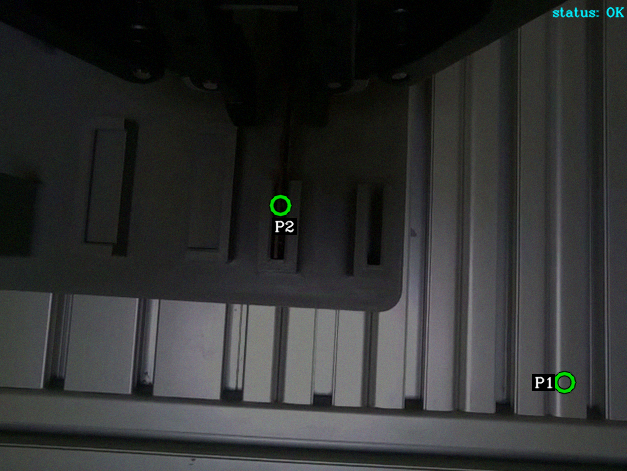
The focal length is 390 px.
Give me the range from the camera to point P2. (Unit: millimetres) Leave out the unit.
156
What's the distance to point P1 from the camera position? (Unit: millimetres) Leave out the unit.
167
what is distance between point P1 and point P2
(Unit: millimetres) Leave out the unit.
145
